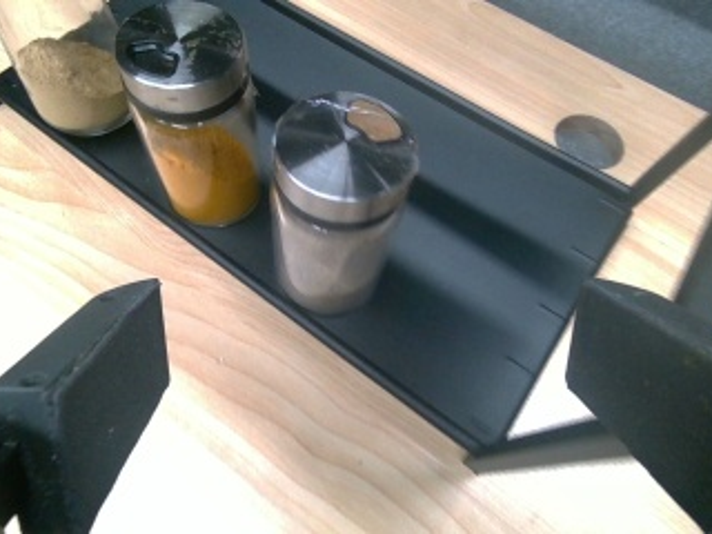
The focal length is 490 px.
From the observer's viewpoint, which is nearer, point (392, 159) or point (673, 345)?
point (673, 345)

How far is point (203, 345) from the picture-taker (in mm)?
282

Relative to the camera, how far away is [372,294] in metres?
0.300

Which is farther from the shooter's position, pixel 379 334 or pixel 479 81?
pixel 479 81

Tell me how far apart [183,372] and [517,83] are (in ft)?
1.124

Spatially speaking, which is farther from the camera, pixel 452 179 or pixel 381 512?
pixel 452 179

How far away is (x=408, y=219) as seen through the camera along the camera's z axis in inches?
12.88

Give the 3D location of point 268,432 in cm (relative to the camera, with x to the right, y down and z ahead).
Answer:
(-4.9, 9.2, 26.5)

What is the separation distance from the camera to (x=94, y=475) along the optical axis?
67 millimetres

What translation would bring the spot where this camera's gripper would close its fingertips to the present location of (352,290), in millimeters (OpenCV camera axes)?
(-3, 6, 151)

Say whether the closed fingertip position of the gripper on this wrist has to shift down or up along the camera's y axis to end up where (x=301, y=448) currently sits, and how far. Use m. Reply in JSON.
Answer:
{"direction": "down", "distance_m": 0.093}

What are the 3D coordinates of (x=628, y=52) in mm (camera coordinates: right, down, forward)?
(820, -649, 1516)

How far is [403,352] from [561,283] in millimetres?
114

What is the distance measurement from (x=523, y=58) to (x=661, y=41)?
1346mm

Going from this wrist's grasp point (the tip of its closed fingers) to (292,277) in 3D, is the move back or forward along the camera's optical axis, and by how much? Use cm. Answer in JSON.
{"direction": "forward", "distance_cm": 15.2}

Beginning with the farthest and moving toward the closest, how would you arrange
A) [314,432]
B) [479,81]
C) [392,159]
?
[479,81], [314,432], [392,159]

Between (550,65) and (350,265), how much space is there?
302 mm

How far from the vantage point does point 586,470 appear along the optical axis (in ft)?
0.904

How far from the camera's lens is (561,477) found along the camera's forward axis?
273 millimetres

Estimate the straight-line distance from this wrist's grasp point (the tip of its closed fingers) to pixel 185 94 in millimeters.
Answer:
155

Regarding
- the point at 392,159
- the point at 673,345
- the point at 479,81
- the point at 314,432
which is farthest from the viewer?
the point at 479,81

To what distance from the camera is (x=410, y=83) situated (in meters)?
0.382

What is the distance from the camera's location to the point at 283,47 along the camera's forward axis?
0.388 meters

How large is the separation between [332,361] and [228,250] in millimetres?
96

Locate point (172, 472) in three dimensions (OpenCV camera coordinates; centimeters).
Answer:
(-9.8, 11.0, 25.0)

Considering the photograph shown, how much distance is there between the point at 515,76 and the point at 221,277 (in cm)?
29.4

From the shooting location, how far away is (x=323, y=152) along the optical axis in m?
0.195
